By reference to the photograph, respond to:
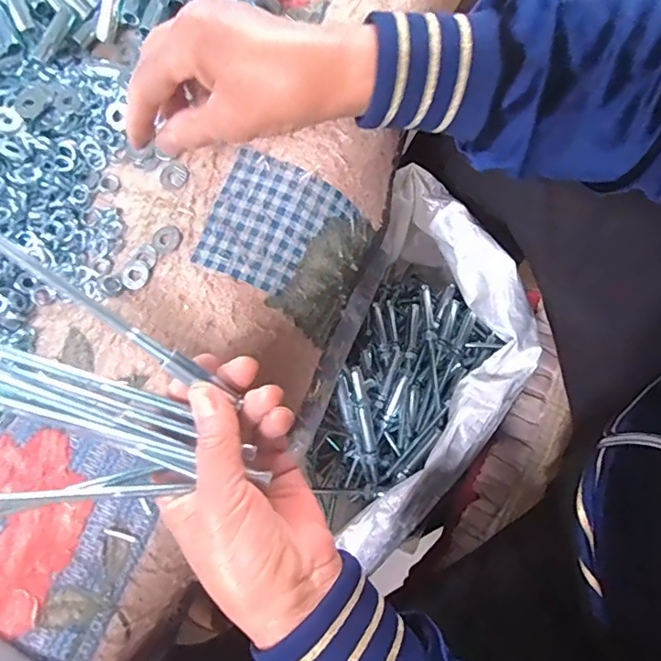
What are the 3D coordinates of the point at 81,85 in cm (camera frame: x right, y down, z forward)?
(-17.0, -16.7, 35.3)

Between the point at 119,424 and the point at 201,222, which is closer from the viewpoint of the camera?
the point at 119,424

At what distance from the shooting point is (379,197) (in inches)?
15.28

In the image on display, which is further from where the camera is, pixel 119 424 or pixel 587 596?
pixel 587 596

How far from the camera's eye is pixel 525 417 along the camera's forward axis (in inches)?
19.32

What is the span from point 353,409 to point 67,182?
0.980 ft

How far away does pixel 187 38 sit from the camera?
0.257m

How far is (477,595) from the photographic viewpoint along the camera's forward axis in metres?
0.371

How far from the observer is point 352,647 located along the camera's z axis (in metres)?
0.233

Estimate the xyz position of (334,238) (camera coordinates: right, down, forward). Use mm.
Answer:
(3, -62, 347)

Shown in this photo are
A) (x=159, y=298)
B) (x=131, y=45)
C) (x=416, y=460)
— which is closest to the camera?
(x=159, y=298)

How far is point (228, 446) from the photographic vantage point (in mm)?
246

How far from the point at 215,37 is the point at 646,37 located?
210 millimetres

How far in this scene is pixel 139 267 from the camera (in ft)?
1.084

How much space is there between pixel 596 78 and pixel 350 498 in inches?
15.74

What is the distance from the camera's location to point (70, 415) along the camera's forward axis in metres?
0.244

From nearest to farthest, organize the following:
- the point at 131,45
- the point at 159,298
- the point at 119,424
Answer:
the point at 119,424 → the point at 159,298 → the point at 131,45

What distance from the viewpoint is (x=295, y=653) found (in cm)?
23.1

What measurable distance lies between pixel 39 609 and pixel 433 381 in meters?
0.364

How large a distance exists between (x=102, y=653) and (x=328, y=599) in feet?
0.441

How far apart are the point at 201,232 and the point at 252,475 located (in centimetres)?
16.0

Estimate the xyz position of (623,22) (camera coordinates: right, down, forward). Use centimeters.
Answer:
(14.2, -15.0, 25.2)

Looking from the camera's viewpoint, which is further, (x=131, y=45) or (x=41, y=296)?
(x=131, y=45)
